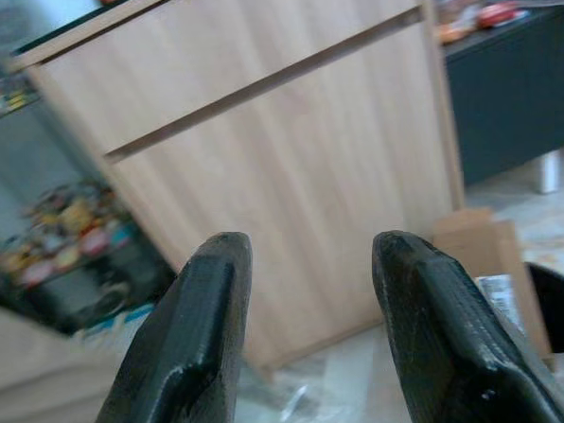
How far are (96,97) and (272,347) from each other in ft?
2.098

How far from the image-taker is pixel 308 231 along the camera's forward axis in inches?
29.36

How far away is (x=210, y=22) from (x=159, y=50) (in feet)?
0.269

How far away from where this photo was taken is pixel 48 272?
97.8cm

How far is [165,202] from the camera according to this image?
0.660 meters

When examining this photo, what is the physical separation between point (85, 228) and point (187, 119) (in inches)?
23.63

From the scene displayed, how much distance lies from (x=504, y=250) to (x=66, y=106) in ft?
2.310

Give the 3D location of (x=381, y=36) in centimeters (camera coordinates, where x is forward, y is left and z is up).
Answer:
(58.8, -15.3, 26.9)

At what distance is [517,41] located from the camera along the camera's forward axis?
0.808 meters

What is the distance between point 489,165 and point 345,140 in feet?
1.552

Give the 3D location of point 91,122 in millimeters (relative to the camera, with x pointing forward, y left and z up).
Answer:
(573, 284, 133)

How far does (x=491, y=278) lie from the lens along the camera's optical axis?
0.623 meters

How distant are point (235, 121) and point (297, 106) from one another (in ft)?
0.338

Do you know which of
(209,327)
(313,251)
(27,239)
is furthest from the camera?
(27,239)

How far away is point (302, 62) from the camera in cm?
58.9

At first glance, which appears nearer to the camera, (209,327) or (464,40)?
(209,327)

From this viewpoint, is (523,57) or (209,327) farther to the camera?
(523,57)

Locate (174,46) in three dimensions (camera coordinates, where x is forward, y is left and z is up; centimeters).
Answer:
(54.3, 15.2, 23.3)

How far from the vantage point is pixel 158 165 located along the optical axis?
626 mm

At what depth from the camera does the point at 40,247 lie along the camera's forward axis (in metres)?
1.035

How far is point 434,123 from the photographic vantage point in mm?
676

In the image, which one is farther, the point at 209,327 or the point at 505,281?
the point at 505,281

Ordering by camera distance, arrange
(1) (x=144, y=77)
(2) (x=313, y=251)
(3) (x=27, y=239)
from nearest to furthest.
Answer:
(1) (x=144, y=77), (2) (x=313, y=251), (3) (x=27, y=239)
